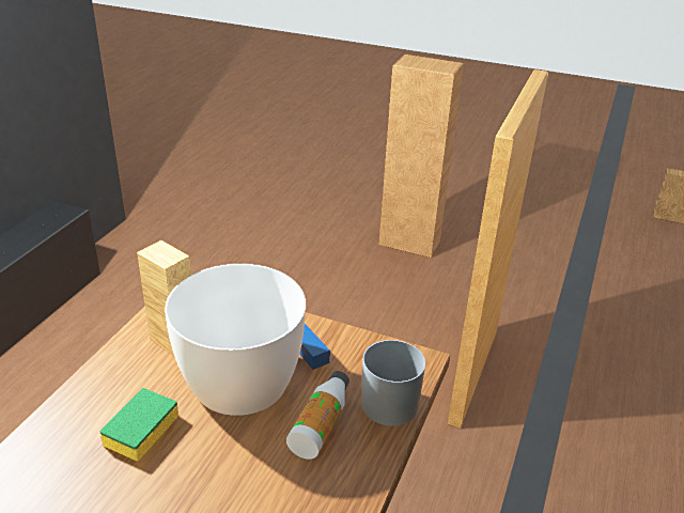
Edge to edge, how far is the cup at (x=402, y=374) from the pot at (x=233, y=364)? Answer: 9.2 centimetres
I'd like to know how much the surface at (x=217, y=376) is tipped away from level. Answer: 84°
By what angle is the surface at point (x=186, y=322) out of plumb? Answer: 9°
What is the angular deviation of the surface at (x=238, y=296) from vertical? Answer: 7°
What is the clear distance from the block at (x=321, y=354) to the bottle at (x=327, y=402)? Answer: 4.8 centimetres
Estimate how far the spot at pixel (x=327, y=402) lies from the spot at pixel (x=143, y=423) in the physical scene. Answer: 26.1 centimetres
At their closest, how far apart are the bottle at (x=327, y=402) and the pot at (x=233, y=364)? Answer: 4.1 centimetres
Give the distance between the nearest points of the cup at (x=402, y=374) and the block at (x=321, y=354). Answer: 8.3 centimetres
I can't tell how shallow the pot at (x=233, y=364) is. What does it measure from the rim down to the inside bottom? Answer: 14.8 centimetres
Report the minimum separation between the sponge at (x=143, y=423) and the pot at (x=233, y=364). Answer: 2.8 centimetres
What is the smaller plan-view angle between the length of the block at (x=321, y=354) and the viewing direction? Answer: 34°
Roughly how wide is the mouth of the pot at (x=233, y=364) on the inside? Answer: 19.8 centimetres
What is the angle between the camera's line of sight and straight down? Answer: 56°
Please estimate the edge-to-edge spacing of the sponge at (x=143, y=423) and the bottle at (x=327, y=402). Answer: 17.4 centimetres
